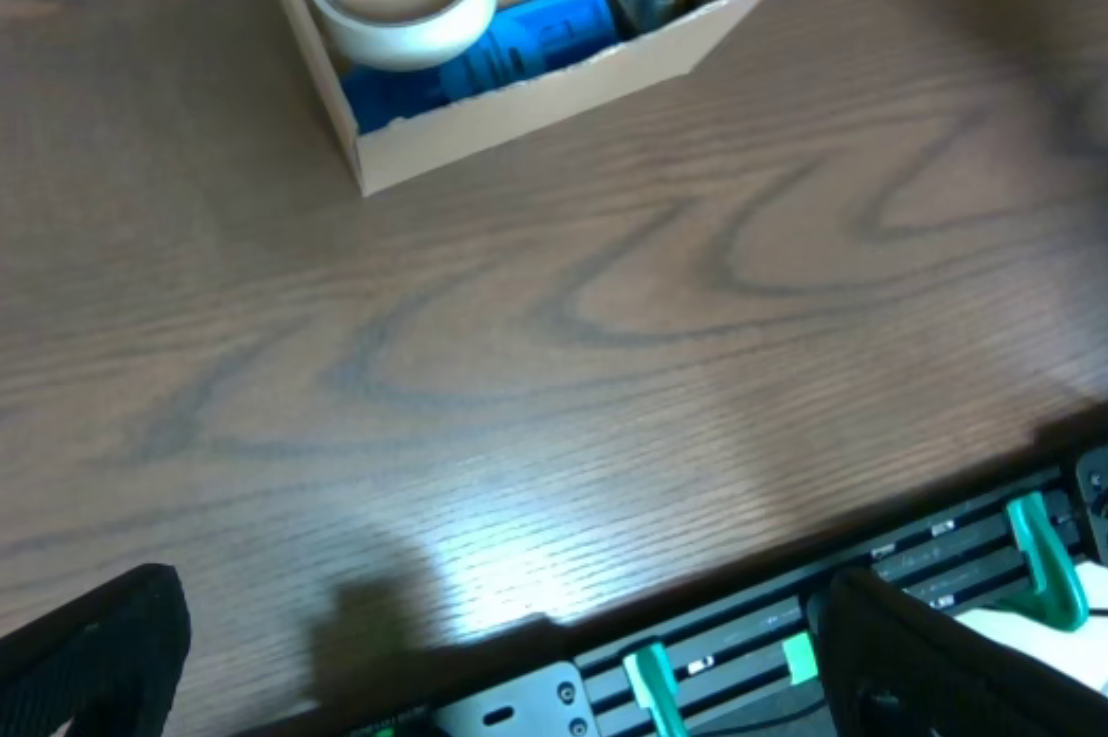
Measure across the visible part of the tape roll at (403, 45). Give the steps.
Actual span ≈ 7.3 cm
Opposite edges: (327, 25), (486, 25)
Apparent span = 486 − 327 = 159 px
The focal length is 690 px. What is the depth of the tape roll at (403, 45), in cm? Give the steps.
Distance from the camera = focal length × actual span / apparent span = 690 × 7.3 / 159 = 31.7 cm
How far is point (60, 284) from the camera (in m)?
0.337
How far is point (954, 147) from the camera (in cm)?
40.2
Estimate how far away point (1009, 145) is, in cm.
40.7
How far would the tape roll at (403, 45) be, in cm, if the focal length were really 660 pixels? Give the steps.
Distance from the camera = focal length × actual span / apparent span = 660 × 7.3 / 159 = 30.3 cm
